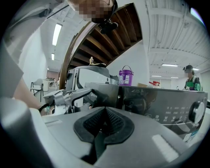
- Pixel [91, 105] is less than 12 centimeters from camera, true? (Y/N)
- N
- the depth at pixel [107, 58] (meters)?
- ~1.706 meters
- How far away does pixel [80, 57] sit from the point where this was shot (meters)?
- ~1.207 meters
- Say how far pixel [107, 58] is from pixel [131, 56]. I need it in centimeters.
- ~85.1 centimeters
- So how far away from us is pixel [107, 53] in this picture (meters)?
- ~1.442 meters
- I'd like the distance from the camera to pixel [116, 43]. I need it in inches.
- ~48.7 inches
